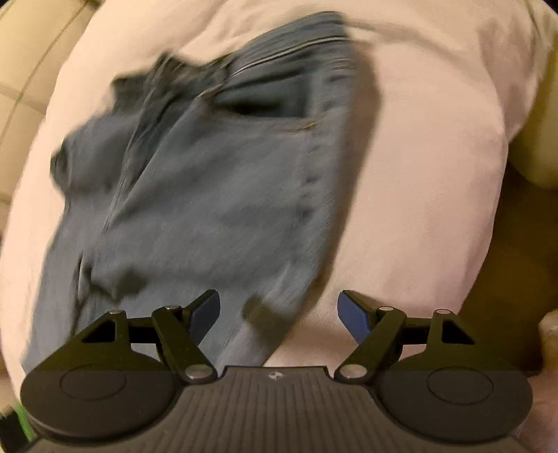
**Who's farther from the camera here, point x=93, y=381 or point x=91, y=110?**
It would be point x=91, y=110.

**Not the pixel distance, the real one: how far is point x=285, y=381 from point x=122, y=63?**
roughly 0.488 m

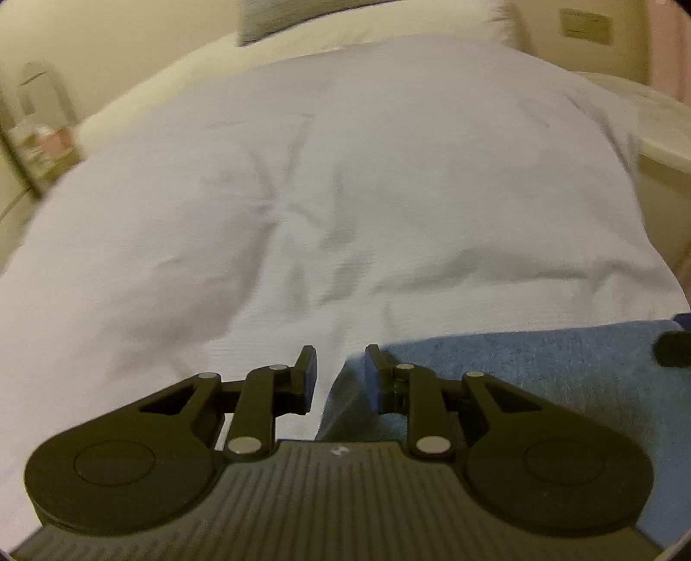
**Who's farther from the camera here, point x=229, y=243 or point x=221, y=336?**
It would be point x=229, y=243.

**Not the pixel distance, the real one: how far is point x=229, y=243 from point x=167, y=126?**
roughly 0.392 m

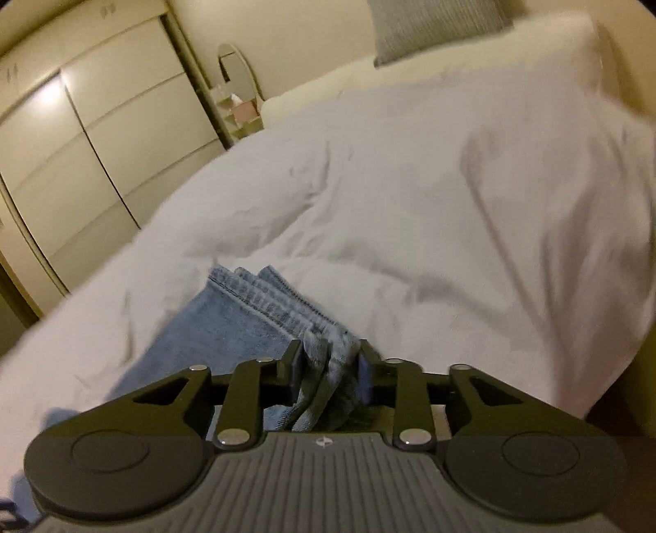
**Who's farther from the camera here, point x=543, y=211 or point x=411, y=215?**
It would be point x=411, y=215.

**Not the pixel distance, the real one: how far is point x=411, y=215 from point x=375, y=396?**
roughly 0.193 m

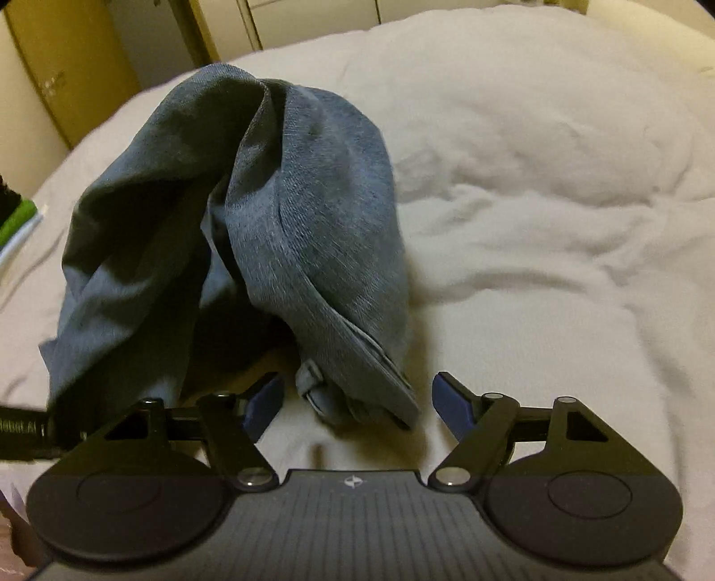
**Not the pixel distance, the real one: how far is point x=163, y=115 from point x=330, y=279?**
roughly 0.089 m

